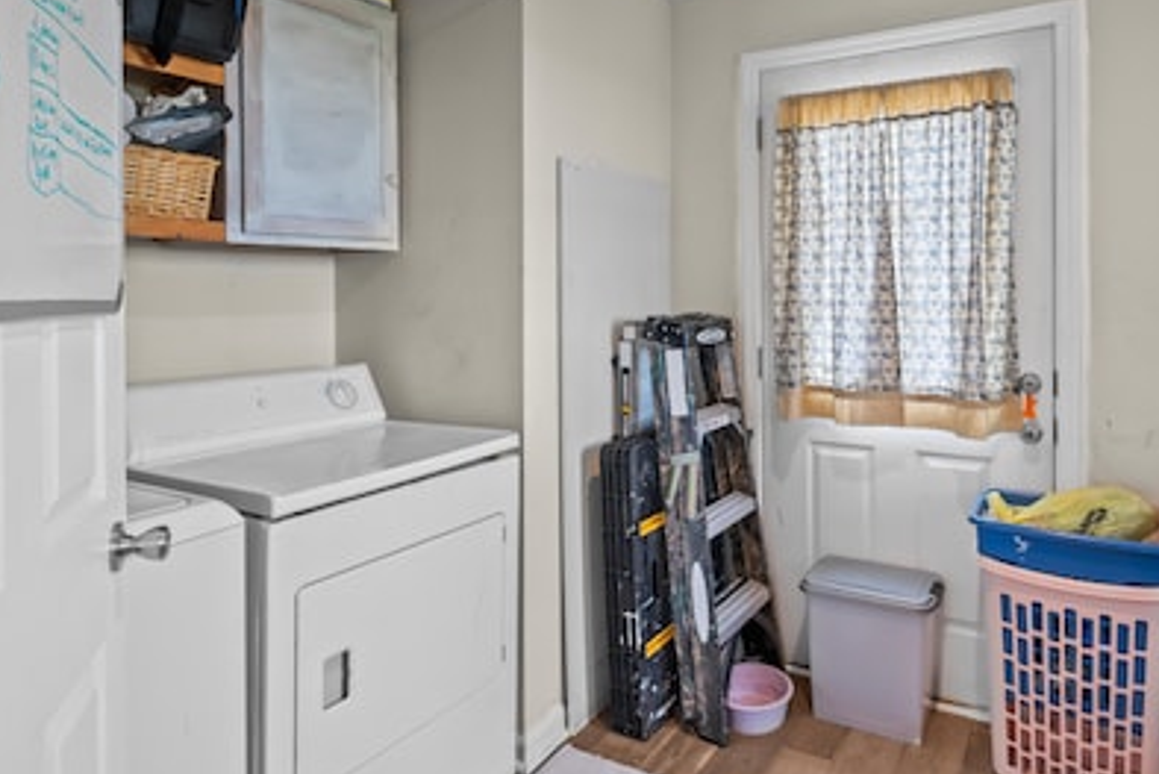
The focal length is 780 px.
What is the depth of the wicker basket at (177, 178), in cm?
179.4
